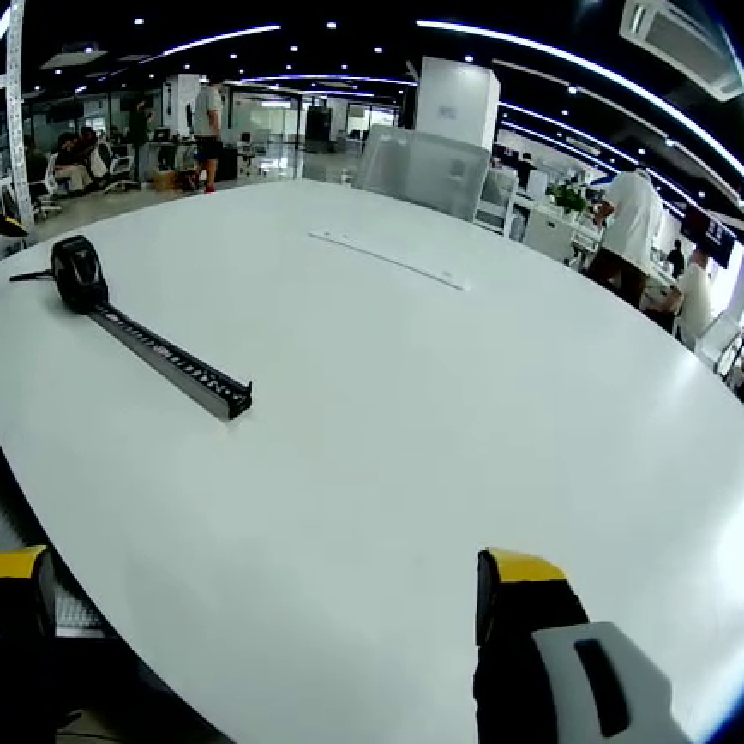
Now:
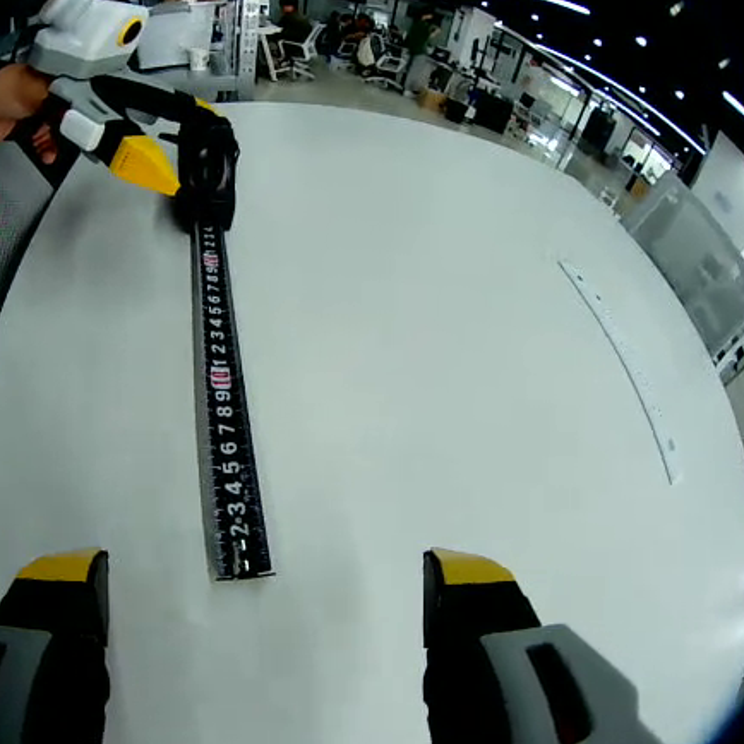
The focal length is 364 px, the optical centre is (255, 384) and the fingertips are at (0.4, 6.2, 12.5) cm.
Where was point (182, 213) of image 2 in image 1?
[74, 304]
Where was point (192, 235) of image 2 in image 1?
[92, 314]
